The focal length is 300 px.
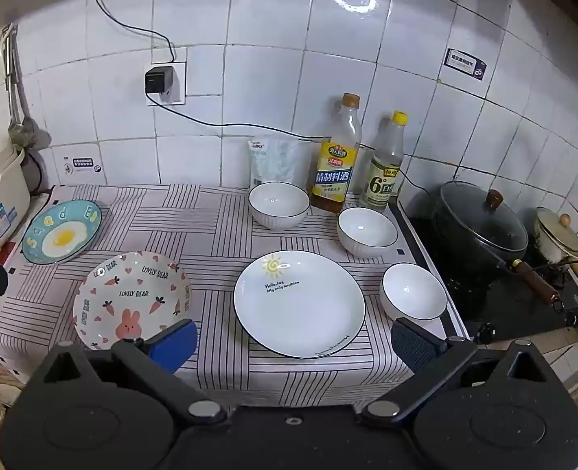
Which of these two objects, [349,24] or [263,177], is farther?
[263,177]

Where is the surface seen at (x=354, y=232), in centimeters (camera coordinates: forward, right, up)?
(59.4, 13.1, 0.5)

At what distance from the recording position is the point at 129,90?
509mm

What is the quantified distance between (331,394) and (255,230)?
1.101 feet

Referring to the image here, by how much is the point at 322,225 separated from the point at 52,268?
0.55 m

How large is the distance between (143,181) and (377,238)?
0.54m

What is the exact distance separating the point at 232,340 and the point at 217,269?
14.0 centimetres

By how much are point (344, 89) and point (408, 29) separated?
0.19 m

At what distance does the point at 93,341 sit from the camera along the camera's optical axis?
1.159ft

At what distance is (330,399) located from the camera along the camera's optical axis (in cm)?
43.8

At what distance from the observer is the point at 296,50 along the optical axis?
50.1 centimetres

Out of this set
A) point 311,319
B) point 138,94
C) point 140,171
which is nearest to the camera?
point 311,319

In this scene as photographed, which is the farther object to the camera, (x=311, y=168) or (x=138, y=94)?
(x=311, y=168)

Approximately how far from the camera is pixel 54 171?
0.59 m

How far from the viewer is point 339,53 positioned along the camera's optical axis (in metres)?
0.51

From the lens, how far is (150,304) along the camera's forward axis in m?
0.43

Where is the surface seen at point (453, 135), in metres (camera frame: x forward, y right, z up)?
(0.643, 0.405, 0.253)

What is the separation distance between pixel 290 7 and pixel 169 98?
0.968ft

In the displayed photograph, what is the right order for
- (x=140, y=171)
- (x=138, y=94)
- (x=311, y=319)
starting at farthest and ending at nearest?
(x=140, y=171)
(x=138, y=94)
(x=311, y=319)

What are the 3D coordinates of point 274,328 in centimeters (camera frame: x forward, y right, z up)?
(43.2, -2.2, -13.8)

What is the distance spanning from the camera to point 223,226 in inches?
23.16

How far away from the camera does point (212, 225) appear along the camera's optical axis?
1.933ft

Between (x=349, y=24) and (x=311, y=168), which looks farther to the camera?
(x=311, y=168)
